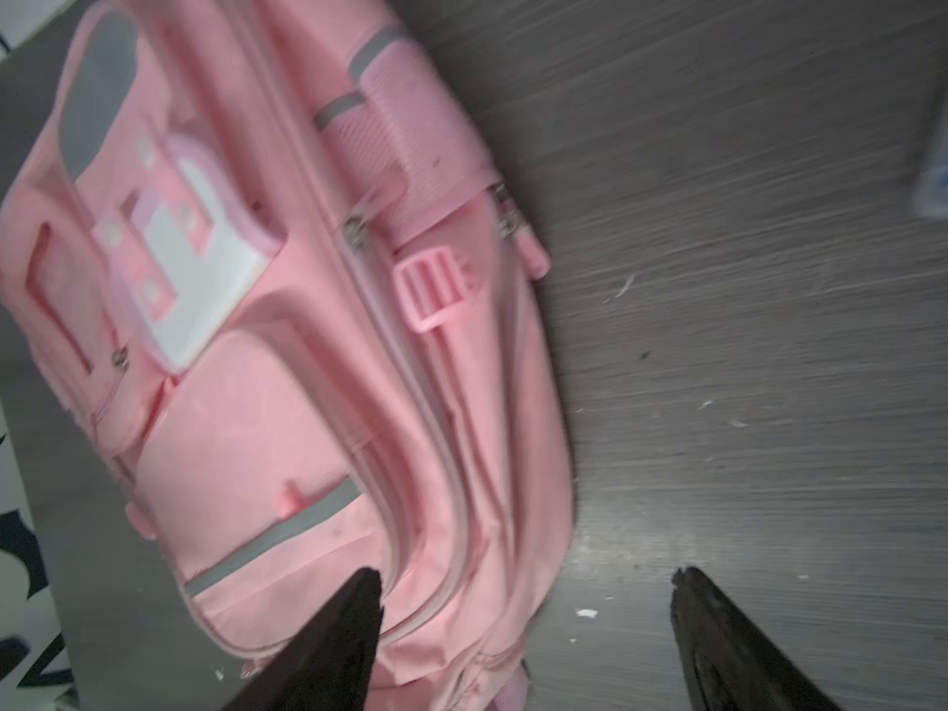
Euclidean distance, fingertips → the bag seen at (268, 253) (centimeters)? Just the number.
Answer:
17.7
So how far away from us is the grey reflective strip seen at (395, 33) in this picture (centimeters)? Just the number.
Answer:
19.1
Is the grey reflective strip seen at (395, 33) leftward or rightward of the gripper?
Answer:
left
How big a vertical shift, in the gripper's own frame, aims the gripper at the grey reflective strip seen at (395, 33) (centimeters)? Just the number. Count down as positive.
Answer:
-13.2
